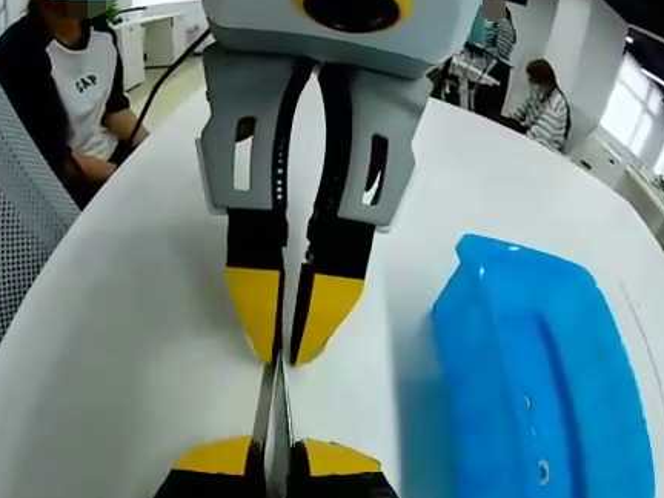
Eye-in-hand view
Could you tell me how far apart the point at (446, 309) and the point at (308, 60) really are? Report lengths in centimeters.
About 13.3 centimetres, straight-line.
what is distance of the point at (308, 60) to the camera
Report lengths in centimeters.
10.3 centimetres, roughly.
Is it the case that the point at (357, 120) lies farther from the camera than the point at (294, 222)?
No.
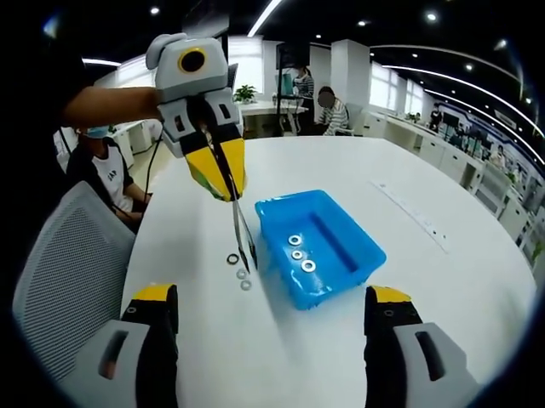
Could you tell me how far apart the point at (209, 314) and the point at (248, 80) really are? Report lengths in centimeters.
About 444.5 centimetres, straight-line.
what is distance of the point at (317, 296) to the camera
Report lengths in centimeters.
15.3 centimetres, roughly.
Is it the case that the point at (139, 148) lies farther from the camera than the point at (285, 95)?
Yes.
